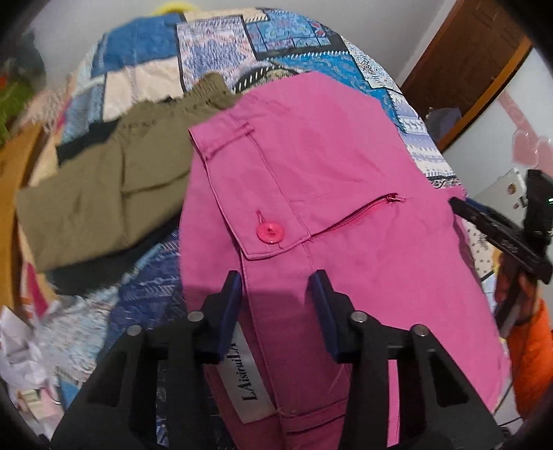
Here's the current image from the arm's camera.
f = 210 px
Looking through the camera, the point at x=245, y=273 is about 11.5 centimeters away.
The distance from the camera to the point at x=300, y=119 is 17.6 centimeters.
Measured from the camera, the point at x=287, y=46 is 37.0 centimeters away.
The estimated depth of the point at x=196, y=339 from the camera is 6.6 centimeters.
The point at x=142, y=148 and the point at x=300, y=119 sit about 18.0 centimeters from each other.
